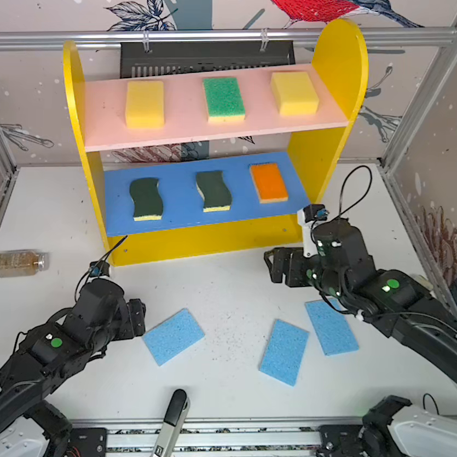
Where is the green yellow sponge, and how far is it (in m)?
(224, 105), 0.739 m
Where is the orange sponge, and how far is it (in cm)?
(270, 187), 96.7 cm
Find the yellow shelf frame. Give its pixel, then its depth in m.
(347, 65), 0.681 m
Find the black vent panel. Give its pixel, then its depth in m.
(138, 60), 0.956 m
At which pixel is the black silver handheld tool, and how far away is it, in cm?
(175, 415), 74.3 cm
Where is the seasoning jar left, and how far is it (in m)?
(15, 263), 0.961 m
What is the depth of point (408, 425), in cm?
61.3
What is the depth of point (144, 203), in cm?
93.2
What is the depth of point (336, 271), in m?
0.604
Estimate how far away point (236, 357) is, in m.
0.860
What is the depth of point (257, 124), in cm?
73.9
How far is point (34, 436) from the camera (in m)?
0.618
